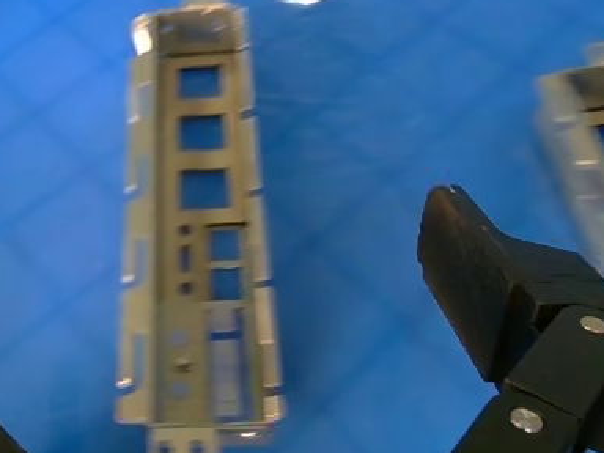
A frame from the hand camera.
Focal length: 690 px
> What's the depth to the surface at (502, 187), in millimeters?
Approximately 216mm.
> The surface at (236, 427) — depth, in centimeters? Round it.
Approximately 16cm.
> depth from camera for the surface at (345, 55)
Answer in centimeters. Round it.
Approximately 24cm.
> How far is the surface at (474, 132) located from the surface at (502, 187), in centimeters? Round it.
Approximately 2cm.
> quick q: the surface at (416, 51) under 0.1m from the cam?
Nope.
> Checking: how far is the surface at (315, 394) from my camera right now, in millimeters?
Approximately 180mm.
